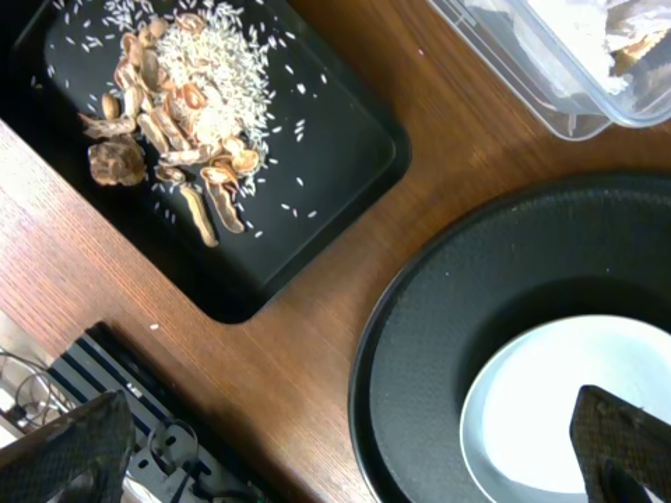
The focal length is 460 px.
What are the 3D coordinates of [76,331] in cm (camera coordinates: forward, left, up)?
(38.7, 21.6, -6.7)

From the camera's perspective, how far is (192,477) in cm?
38.1

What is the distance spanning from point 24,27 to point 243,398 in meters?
0.32

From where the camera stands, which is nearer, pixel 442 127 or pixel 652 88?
pixel 652 88

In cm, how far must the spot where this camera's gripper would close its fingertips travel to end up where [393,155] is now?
24.7

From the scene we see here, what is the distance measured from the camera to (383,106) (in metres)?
0.30

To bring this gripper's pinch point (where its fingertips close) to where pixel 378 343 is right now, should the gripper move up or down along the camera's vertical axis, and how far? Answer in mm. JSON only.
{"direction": "down", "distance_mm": 38}

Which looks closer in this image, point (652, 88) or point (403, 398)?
point (652, 88)

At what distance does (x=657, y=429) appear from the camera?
0.228 ft

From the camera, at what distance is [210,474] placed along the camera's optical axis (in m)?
0.38

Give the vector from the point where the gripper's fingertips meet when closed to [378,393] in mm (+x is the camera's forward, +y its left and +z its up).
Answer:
(270, -31, -81)

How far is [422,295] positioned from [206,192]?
0.589 feet

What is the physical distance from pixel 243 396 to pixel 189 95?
9.44 inches

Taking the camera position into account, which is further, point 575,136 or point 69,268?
point 69,268

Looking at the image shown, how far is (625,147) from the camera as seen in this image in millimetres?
300

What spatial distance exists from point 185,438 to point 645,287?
37.2 cm

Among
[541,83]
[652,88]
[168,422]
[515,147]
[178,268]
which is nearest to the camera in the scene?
[652,88]

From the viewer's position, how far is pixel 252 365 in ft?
1.23

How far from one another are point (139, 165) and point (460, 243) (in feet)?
0.78

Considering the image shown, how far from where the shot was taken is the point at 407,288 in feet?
1.11

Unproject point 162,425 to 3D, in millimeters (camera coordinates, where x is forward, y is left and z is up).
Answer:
(372, 139, -141)

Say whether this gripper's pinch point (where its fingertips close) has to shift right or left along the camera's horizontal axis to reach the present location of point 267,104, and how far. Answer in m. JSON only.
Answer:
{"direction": "left", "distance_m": 0.051}

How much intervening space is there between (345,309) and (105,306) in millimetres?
197

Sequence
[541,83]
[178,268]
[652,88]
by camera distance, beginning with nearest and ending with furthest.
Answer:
[652,88] < [541,83] < [178,268]

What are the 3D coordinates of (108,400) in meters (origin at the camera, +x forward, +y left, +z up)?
(0.089, 0.044, -0.029)

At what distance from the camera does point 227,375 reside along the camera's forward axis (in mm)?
380

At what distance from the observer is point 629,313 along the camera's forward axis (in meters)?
0.32
